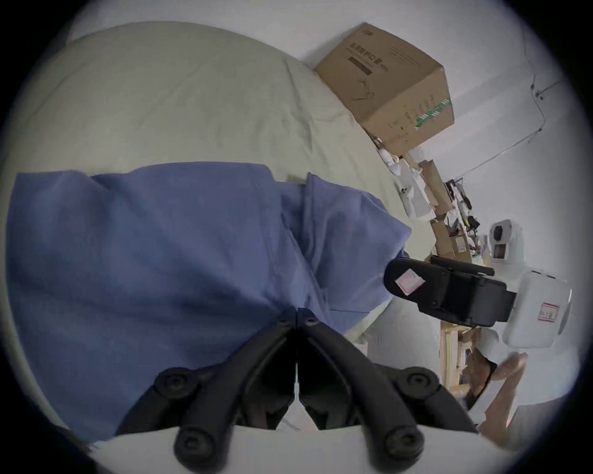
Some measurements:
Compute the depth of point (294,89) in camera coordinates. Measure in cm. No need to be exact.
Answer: The depth is 34 cm.
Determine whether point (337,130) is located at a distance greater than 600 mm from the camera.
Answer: Nope.
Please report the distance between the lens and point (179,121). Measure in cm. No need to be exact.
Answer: Somewhere near 13 cm.
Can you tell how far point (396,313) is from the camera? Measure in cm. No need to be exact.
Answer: 23 cm.
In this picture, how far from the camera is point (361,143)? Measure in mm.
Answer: Estimated at 469 mm.
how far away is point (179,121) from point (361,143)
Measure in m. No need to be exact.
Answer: Looks like 0.50 m.
